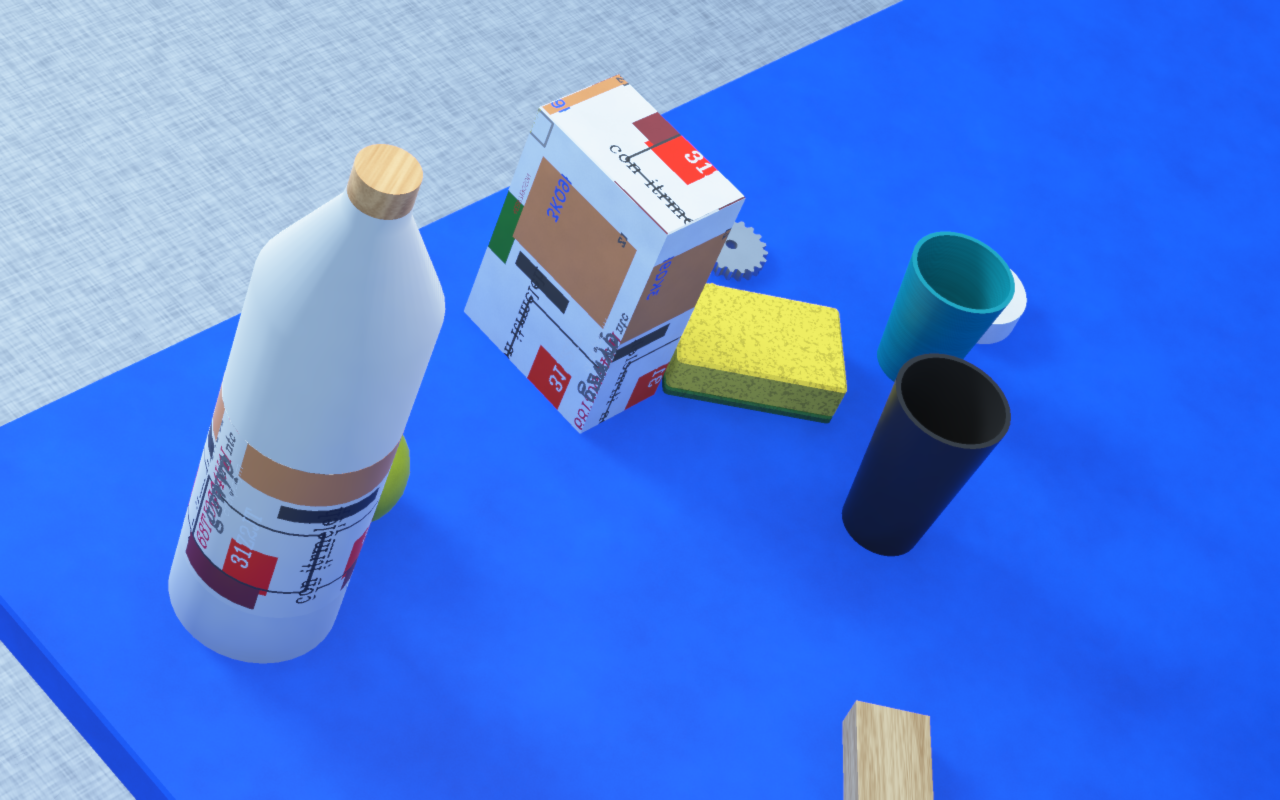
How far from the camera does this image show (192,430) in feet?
4.518

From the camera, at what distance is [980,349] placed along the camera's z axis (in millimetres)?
1605

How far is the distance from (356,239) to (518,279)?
0.341 metres

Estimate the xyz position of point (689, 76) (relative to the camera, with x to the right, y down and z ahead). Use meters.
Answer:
(0.058, -0.382, 3.030)

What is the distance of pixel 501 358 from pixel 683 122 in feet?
0.863

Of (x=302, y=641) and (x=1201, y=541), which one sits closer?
(x=302, y=641)

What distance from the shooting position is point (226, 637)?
1.279 m

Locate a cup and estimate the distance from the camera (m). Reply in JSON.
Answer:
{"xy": [945, 300], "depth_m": 1.497}

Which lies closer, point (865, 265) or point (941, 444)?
point (941, 444)

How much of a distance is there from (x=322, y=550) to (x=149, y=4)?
172.5 cm

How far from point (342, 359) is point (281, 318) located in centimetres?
3.2

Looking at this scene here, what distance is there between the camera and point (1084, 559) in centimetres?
151.4

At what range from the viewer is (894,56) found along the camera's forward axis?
177.3 centimetres

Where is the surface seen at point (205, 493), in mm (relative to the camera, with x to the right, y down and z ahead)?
(-208, 45, 1231)

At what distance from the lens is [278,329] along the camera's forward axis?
1.127m

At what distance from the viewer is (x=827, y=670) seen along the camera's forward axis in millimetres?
1401

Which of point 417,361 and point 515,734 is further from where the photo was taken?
point 515,734

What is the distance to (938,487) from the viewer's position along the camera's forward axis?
1412 mm
